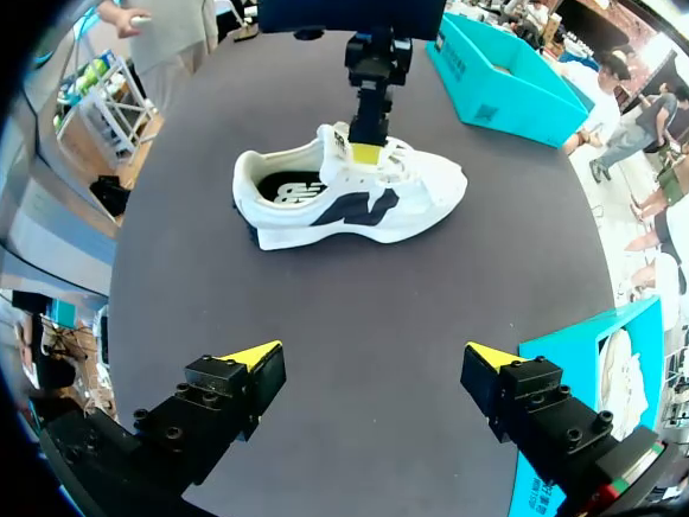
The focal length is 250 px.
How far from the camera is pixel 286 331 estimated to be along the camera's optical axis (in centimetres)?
28.1

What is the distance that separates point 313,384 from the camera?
10.34 inches

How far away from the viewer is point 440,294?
296 millimetres

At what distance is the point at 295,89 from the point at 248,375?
50.7 cm

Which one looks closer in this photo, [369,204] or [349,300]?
[369,204]

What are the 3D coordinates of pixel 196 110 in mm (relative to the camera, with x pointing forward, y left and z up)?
(398, 330, 310)

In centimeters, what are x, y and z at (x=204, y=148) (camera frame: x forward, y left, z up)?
(36.3, 25.4, 19.0)

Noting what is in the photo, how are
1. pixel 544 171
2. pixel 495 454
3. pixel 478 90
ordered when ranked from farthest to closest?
1. pixel 544 171
2. pixel 478 90
3. pixel 495 454

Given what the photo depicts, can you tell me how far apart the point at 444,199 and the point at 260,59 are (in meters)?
0.580

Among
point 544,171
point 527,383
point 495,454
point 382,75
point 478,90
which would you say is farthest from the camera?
point 544,171

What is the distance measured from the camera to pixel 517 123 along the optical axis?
0.363m

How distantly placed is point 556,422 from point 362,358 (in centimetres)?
24.7

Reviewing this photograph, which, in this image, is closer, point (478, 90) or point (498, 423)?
point (498, 423)

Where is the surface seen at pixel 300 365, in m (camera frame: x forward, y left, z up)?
(0.269, 0.053, -0.124)

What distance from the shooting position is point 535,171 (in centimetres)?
37.0

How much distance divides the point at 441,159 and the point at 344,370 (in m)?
0.291

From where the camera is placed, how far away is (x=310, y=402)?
0.256 m

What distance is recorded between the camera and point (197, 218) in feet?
1.057

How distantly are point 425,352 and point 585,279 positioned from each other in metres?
0.363

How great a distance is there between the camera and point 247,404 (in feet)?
0.237

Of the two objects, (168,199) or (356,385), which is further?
(168,199)

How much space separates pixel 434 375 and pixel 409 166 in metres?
0.247

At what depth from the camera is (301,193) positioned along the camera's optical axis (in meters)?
0.290
